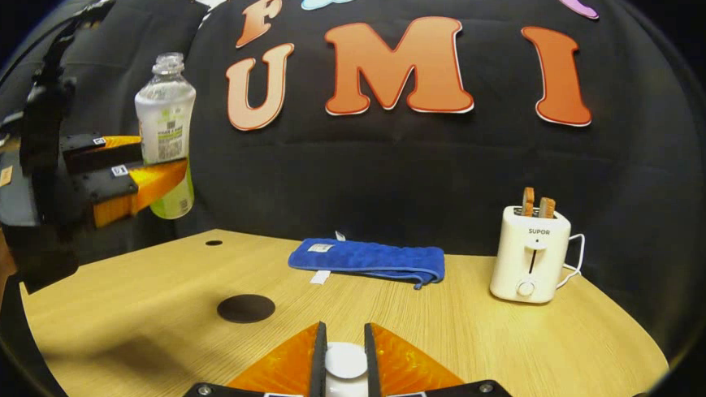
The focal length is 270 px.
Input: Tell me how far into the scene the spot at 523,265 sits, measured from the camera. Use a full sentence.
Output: The camera sees the spot at 523,265 at a depth of 12.3 inches.
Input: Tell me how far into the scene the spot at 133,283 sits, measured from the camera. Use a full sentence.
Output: The camera sees the spot at 133,283 at a depth of 14.0 inches.
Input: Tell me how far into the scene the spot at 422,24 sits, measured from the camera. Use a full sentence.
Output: The camera sees the spot at 422,24 at a depth of 18.7 inches.
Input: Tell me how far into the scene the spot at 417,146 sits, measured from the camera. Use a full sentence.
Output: The camera sees the spot at 417,146 at a depth of 21.6 inches.
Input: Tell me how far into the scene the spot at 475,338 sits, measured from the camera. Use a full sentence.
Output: The camera sees the spot at 475,338 at a depth of 9.9 inches.
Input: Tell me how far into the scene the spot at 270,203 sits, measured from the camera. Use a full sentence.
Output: The camera sees the spot at 270,203 at a depth of 29.0 inches.
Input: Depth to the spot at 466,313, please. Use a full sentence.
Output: The image puts the spot at 466,313 at a depth of 12.6 inches.
